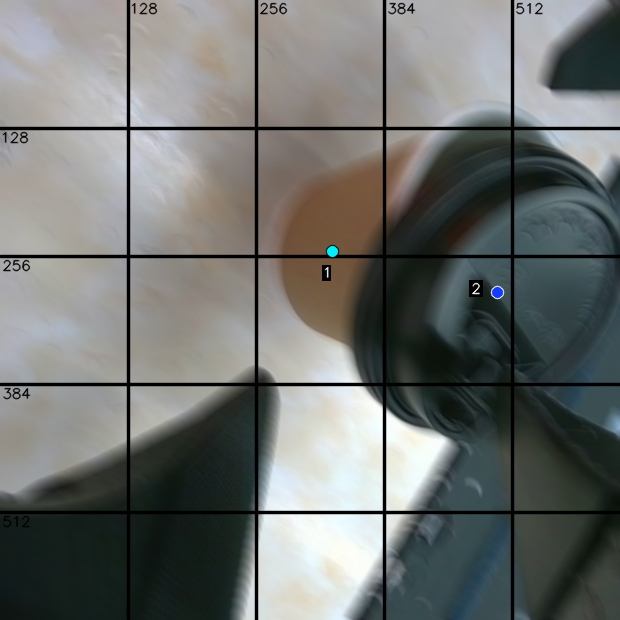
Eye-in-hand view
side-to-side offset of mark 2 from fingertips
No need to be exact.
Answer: right 1 inch
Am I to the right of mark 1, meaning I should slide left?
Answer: yes
